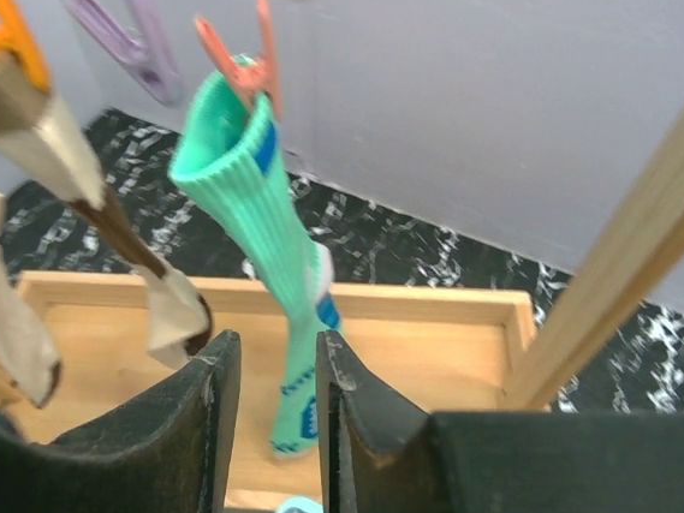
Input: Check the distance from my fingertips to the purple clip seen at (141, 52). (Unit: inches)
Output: 6
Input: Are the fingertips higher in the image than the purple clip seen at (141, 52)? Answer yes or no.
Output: No
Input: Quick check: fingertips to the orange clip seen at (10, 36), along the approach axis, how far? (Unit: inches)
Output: 5
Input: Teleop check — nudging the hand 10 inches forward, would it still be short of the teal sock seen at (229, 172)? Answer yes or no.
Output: No
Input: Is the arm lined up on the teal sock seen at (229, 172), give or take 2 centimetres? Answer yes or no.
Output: No
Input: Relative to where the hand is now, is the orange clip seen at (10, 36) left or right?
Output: left
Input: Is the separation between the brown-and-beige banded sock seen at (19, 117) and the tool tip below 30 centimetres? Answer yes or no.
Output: Yes
